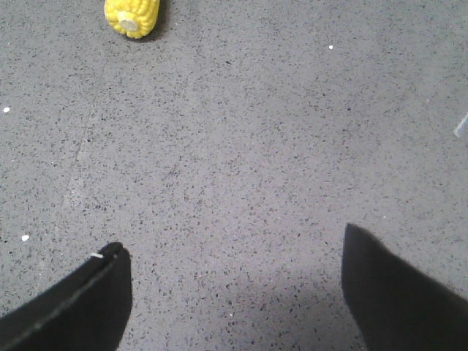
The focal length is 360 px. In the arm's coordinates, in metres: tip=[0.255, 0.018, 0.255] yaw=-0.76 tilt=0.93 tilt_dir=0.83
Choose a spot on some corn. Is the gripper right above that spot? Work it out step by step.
Corn: at (132, 17)
Spot straight below the gripper: (249, 334)
Error right in the picture ~ -0.100 m
Error up in the picture ~ 0.277 m
Picture right, in the arm's axes = (cos(yaw), sin(yaw)) = (cos(-0.76), sin(-0.76)) = (0.725, -0.689)
Picture up, in the arm's axes = (-sin(yaw), cos(yaw)) = (0.689, 0.725)
Move = error right * picture right + error up * picture up = -0.100 * (0.725, -0.689) + 0.277 * (0.689, 0.725) = (0.118, 0.270) m
Goal = tip + move = (0.255, 0.018) + (0.118, 0.270) = (0.373, 0.288) m
Length of the move = sqrt(0.118**2 + 0.270**2) = 0.295 m
Lined up (within 0.02 m)? 0.295 >= 0.02, so no
